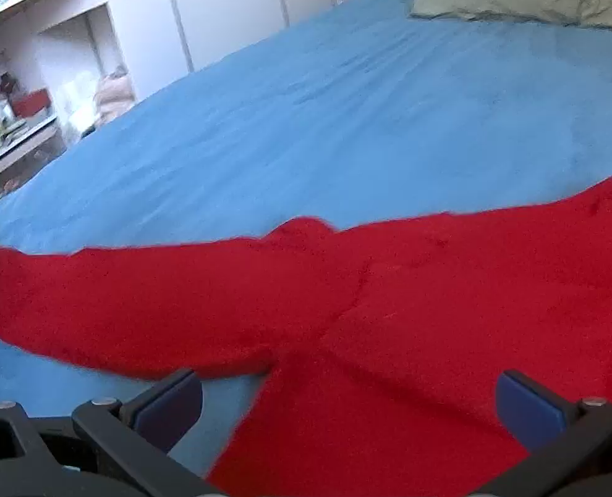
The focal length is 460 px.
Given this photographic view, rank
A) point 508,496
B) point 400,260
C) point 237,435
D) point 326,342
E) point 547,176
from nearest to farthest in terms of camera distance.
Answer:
point 508,496, point 237,435, point 326,342, point 400,260, point 547,176

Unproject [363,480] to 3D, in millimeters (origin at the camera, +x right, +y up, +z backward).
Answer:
(23, -98, -175)

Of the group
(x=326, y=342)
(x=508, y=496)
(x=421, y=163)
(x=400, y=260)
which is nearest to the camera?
(x=508, y=496)

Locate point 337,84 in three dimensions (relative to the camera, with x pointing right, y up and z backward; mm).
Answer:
(41, 235, -624)

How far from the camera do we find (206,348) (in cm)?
25.7

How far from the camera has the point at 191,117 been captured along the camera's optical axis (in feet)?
1.994

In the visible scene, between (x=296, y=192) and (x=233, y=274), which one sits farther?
(x=296, y=192)

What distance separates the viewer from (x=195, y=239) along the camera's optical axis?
0.361 meters

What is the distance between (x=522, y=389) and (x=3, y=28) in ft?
4.595

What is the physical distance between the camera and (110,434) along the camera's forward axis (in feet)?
0.249

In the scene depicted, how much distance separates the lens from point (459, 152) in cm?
39.8

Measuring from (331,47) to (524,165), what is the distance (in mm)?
564

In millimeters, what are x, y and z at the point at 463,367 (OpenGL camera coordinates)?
(75, -57, -205)

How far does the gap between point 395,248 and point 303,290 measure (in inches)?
2.66

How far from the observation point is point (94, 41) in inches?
42.96

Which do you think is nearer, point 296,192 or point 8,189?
point 296,192

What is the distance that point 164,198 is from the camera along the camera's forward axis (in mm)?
433

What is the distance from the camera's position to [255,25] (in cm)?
124.3

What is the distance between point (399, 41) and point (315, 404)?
0.773m

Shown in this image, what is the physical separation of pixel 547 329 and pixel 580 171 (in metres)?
0.199

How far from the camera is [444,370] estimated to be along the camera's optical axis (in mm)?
207

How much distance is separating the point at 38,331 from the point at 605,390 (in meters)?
0.363

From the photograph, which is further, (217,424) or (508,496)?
(217,424)
